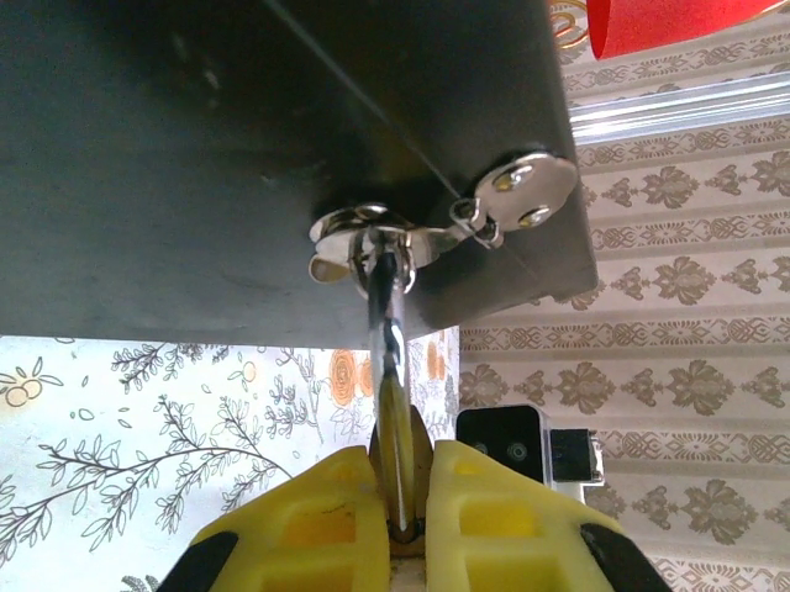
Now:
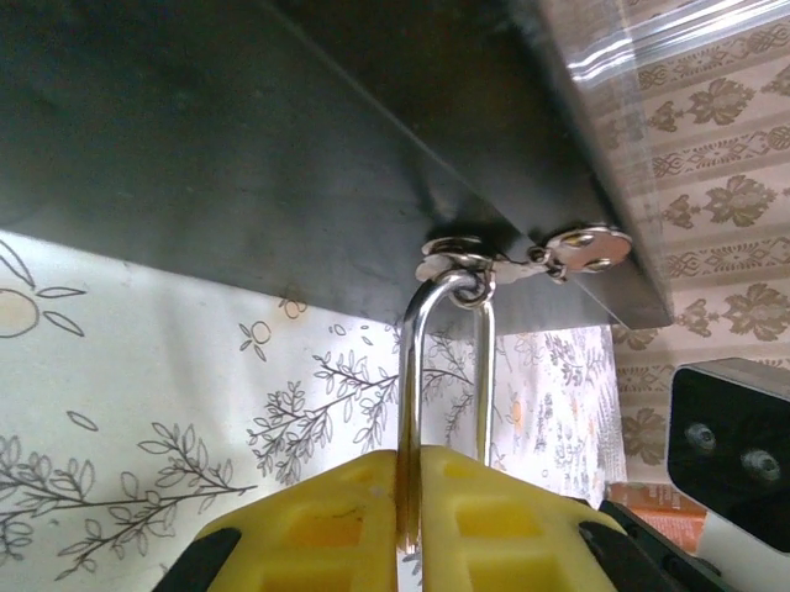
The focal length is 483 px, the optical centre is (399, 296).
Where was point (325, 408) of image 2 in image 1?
[44, 502]
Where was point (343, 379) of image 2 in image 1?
[81, 467]
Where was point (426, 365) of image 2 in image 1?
[205, 444]
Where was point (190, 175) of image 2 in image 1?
out of view
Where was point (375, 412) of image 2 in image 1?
[122, 499]
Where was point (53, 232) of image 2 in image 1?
out of view
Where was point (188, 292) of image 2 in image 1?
out of view
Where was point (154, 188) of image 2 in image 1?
out of view
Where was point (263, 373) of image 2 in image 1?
out of view
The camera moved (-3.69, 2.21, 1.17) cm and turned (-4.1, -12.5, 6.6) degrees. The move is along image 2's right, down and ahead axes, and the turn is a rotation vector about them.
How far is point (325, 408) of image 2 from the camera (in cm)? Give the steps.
Same point in image 1: (44, 502)
Lens distortion: small
With the camera's turn undone = (44, 502) rotated by (4.1, 12.5, -6.6) degrees = (212, 470)
Parallax in x = 212 − 325 = -113 px
Pixels from centre = 212 − 399 = -187 px
Depth = (focal length × move right − pixels from centre × move ahead) ÷ parallax = (483 × (-3.69) − (-187) × 1.17) ÷ (-113) = (-1782.27 − (-218.79)) ÷ (-113) = -1563.48 ÷ (-113) = 13.8 cm
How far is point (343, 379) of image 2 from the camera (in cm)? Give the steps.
Same point in image 1: (81, 467)
Lens distortion: small
With the camera's turn undone = (81, 467) rotated by (4.1, 12.5, -6.6) degrees = (236, 439)
Parallax in x = 236 − 343 = -107 px
Pixels from centre = 236 − 399 = -163 px
Depth = (focal length × move right − pixels from centre × move ahead) ÷ parallax = (483 × (-3.69) − (-163) × 1.17) ÷ (-107) = (-1782.27 − (-190.71)) ÷ (-107) = -1591.56 ÷ (-107) = 14.9 cm
